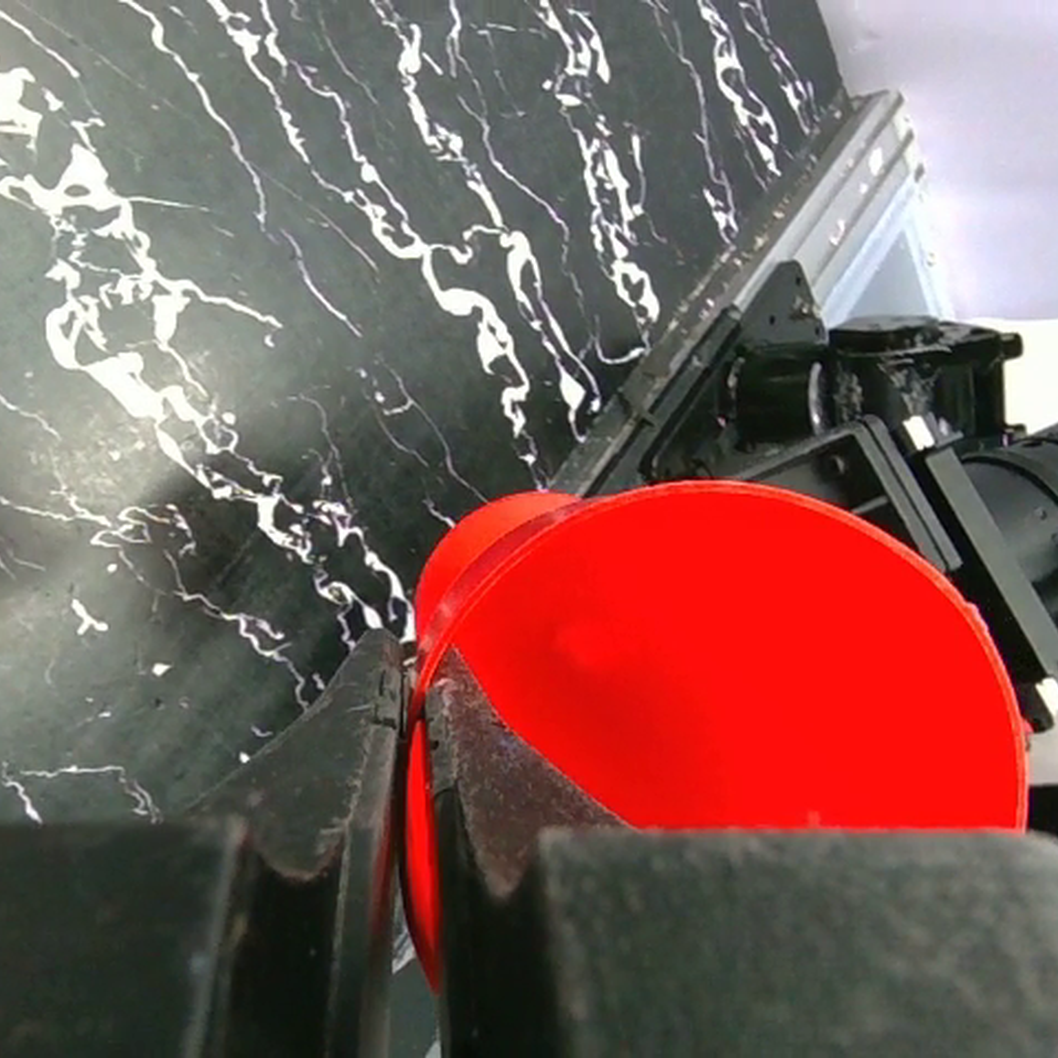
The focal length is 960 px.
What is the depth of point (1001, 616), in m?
0.26
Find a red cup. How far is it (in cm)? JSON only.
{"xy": [726, 651], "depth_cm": 14.8}
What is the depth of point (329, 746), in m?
0.10
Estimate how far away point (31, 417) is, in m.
0.32
